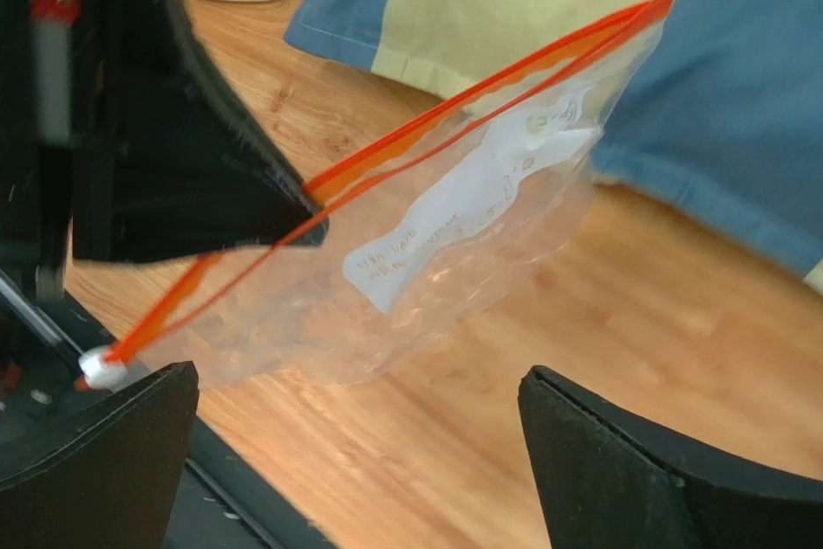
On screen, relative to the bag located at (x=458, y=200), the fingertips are lower.
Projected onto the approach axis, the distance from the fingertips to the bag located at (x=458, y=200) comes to 8 centimeters.
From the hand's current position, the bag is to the right.
